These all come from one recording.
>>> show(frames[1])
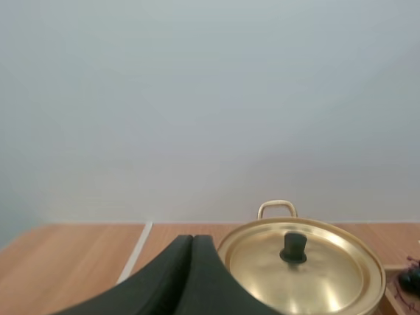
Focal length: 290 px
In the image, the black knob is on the right.
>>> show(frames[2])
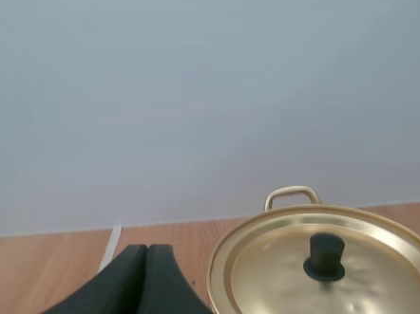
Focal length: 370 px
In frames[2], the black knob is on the right.
